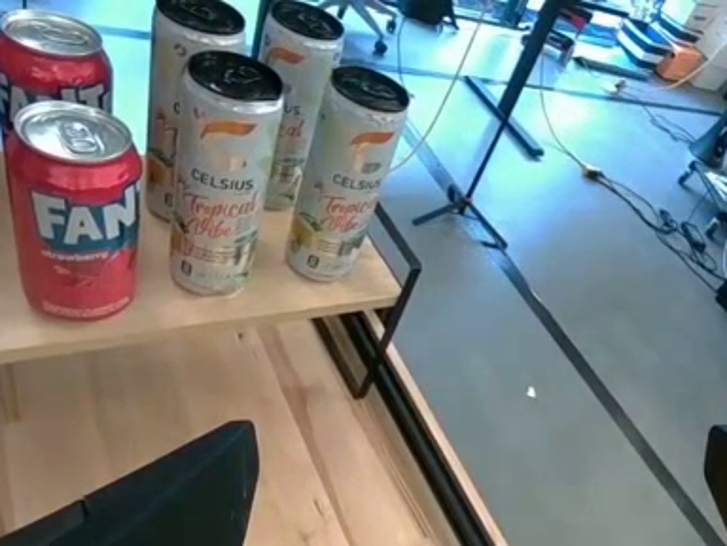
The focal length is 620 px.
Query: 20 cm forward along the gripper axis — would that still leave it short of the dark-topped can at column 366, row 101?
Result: Yes
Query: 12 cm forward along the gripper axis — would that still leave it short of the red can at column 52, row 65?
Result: Yes
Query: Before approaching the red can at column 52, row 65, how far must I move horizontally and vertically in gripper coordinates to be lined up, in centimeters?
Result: 24.1 cm to the left and 8.3 cm up
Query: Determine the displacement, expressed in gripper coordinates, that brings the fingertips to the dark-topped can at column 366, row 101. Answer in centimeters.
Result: 5.8 cm to the left, 6.2 cm up and 32.5 cm forward
